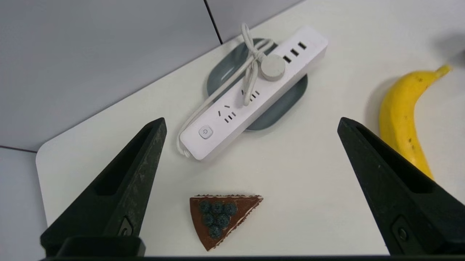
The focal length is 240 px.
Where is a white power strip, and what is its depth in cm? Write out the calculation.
Pixel: (228, 117)
Endpoints: (189, 151), (320, 34)
Size in pixels = √((320 − 189)² + (151 − 34)²) = 176 px
Real size ≈ 24.4 cm
Depth = focal length × real size / size in pixels = 240 × 24.4 / 176 = 33.3 cm
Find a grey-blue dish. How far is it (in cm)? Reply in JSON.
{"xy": [233, 61], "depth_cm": 38.7}
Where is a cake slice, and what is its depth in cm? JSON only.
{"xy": [220, 212], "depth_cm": 29.0}
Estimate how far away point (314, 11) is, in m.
0.400
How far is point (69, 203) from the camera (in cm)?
39.0
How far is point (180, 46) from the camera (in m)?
0.377
